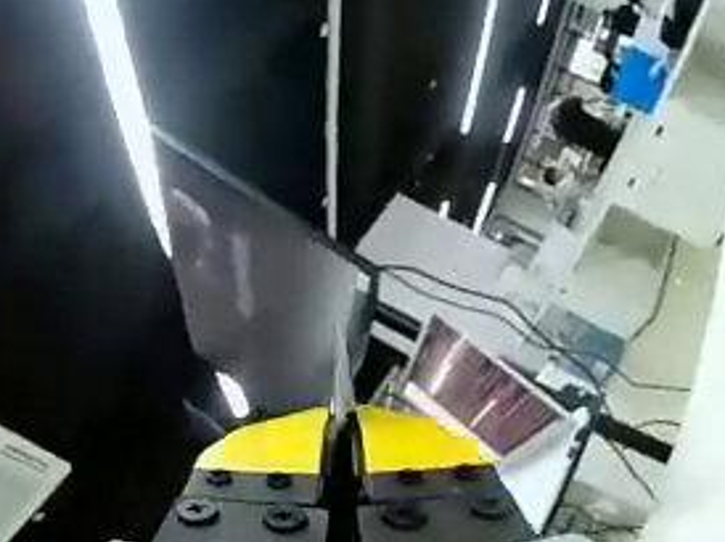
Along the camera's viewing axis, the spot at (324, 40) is 124.9 inches out.
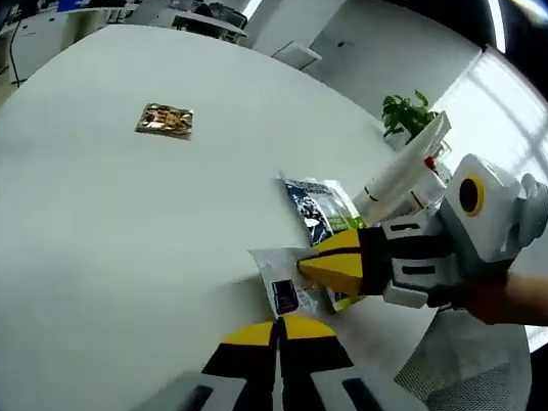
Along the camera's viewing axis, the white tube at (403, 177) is 9.8 inches out.
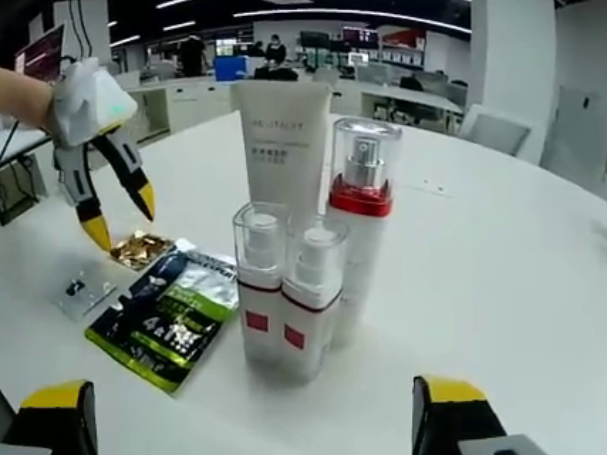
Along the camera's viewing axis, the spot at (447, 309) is 10.8 inches out.
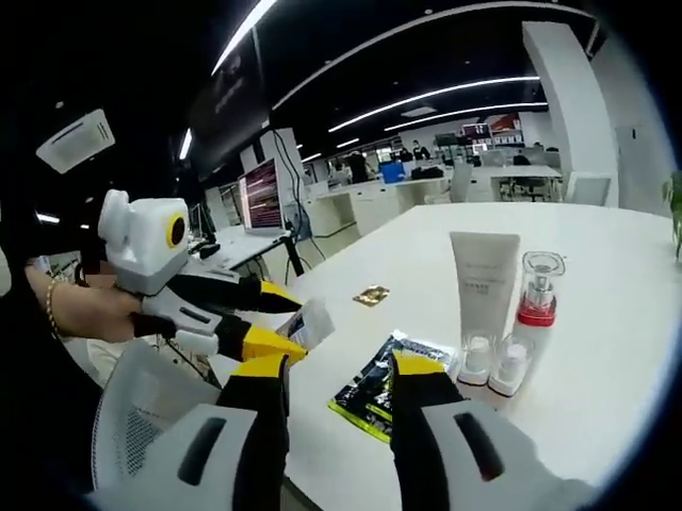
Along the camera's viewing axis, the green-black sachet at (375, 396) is 9.4 inches out.
